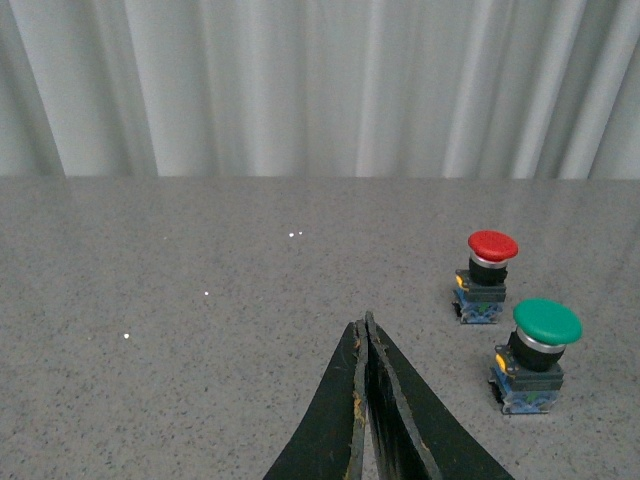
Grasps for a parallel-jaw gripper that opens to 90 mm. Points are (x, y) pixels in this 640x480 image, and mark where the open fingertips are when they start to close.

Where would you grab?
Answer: [[486, 335], [586, 376]]

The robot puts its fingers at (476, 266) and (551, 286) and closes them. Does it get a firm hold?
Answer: No

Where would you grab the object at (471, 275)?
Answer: [[449, 264], [523, 282]]

